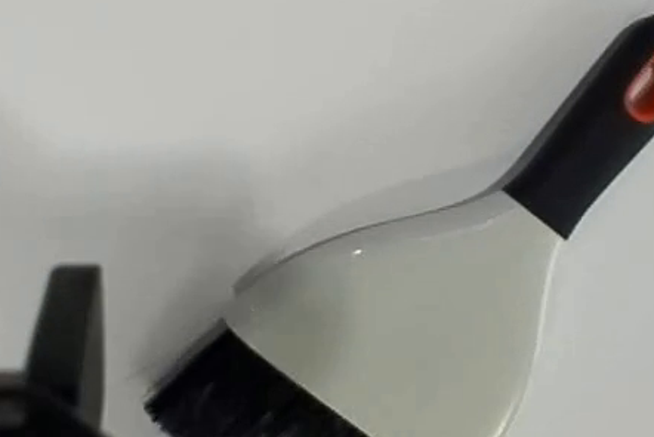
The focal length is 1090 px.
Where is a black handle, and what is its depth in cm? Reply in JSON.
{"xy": [642, 79], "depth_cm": 45.3}
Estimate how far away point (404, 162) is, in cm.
48.7
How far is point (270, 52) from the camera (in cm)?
47.2
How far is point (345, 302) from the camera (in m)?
0.477
